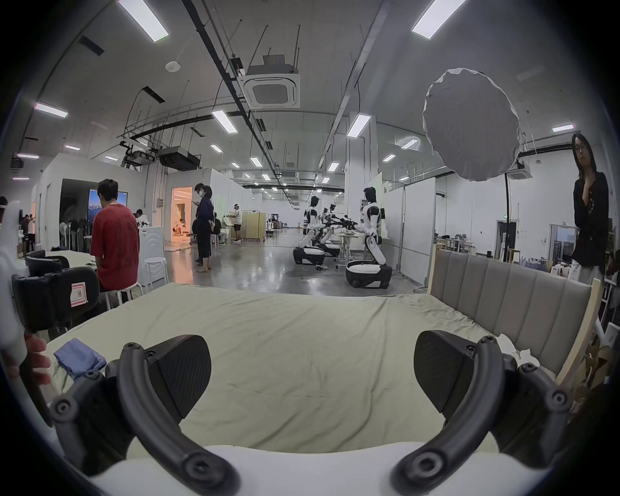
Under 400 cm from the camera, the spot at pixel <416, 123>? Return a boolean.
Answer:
False
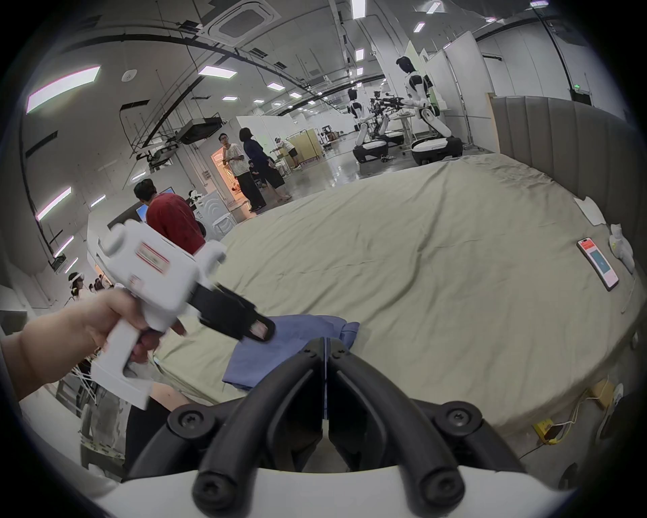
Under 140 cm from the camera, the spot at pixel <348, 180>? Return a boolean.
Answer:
False
